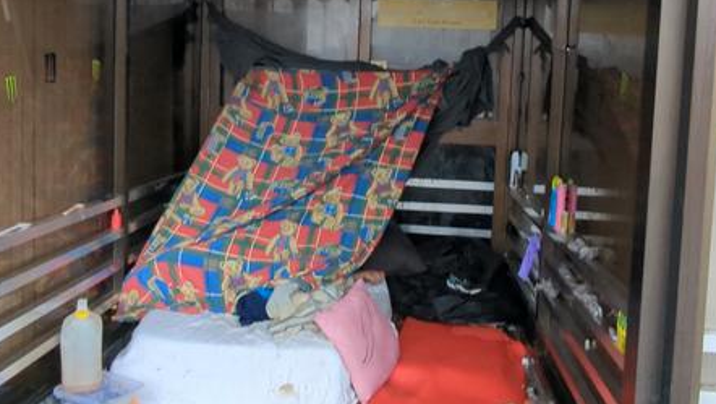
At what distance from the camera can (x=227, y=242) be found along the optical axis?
353cm

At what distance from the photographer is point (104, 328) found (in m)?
3.26

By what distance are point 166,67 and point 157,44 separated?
189mm

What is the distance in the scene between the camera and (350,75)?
3.97 meters

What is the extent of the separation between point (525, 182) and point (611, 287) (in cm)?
186

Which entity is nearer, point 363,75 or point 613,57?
point 613,57

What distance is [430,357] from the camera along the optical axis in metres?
3.38

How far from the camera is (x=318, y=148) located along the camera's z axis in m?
3.81

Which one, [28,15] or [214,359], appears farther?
[214,359]

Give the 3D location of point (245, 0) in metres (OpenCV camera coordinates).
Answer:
(-0.63, -1.12, 4.37)

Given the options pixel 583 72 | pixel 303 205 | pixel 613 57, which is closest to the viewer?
pixel 613 57

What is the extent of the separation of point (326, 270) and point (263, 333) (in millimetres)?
565

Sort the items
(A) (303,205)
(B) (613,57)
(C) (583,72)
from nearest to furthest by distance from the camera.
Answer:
(B) (613,57) → (C) (583,72) → (A) (303,205)

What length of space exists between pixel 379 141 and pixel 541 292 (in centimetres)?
110

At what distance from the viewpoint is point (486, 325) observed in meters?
3.84

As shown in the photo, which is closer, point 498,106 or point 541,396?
point 541,396

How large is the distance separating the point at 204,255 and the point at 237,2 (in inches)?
64.3

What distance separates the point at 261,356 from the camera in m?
2.98

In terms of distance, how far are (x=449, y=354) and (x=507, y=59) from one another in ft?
5.63

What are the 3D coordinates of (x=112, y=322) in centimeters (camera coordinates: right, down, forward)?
(-104, 51, 334)

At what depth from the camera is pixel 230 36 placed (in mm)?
4120

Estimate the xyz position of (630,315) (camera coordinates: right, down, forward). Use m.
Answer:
(0.64, 0.27, 1.85)

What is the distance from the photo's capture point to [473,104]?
4.04m
